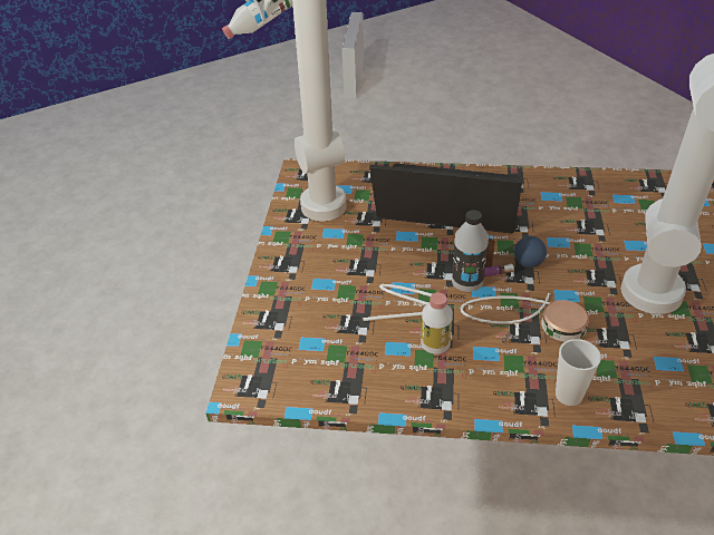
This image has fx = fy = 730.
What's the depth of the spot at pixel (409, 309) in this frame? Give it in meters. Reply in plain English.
From where the picture was taken, the spot at pixel (409, 309) is about 1.46 m away.
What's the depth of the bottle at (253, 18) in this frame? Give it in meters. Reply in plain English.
From where the picture was taken, the bottle at (253, 18) is about 1.73 m away.
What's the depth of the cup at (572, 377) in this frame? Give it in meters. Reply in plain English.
From where the picture was taken, the cup at (572, 377) is about 1.21 m away.
